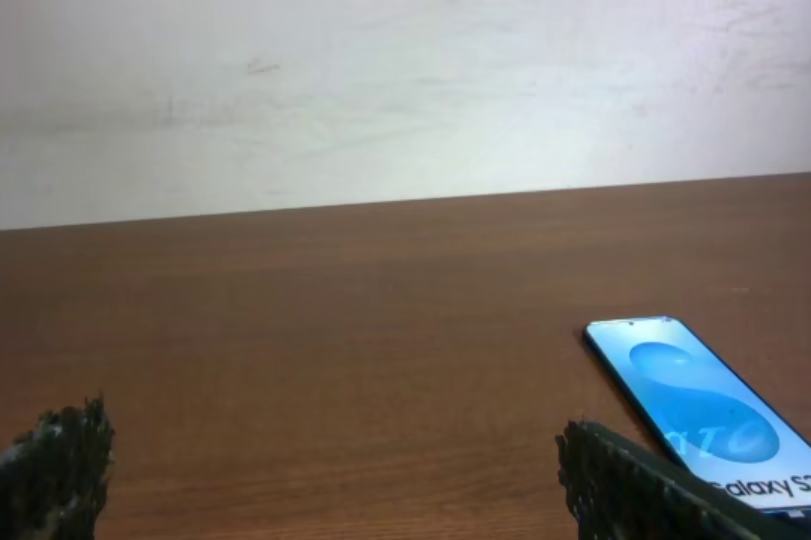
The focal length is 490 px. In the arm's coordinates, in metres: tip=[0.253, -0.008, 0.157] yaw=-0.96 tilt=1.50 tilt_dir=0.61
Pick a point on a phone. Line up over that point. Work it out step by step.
Phone: at (723, 434)
Where the gripper would land: below the picture
Gap right in the picture ~ 0.214 m
Gap up in the picture ~ 0.133 m
Picture right, in the arm's axes = (cos(yaw), sin(yaw)) = (cos(-0.96), sin(-0.96)) = (0.574, -0.819)
Picture up, in the arm's axes = (-sin(yaw), cos(yaw)) = (0.819, 0.574)
Move = gap right * picture right + gap up * picture up = 0.214 * (0.574, -0.819) + 0.133 * (0.819, 0.574) = (0.232, -0.099) m
Target = tip + move = (0.253, -0.008) + (0.232, -0.099) = (0.485, -0.107) m
Length of the move = sqrt(0.232**2 + (-0.099)**2) = 0.252 m
Lined up to begin with (within 0.02 m)? 0.252 >= 0.02, so no
